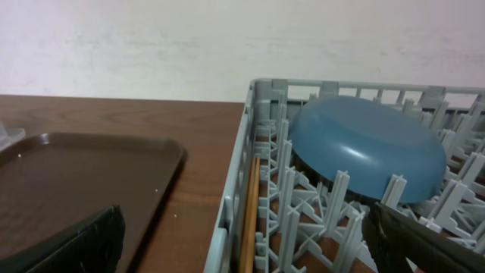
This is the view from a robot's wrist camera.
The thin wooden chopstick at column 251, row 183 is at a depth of 33 cm.
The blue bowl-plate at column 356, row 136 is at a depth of 27 cm.
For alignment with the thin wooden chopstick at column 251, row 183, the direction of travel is right.
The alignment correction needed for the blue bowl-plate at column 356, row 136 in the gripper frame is 13 cm to the right and 4 cm down.
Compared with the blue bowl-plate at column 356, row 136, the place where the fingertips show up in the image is lower.
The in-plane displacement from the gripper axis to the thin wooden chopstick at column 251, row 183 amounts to 1 cm to the right and 12 cm down.
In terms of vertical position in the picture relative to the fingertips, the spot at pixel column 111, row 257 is further down.
